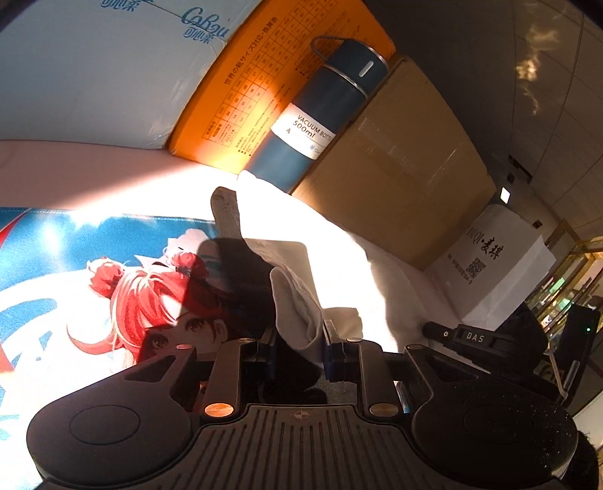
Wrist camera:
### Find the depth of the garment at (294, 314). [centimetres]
12.9

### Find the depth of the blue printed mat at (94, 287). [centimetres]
11.2

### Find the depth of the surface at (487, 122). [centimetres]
336.3

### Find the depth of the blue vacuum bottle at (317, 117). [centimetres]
26.7

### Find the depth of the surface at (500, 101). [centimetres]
249.8

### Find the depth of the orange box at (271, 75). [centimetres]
26.1

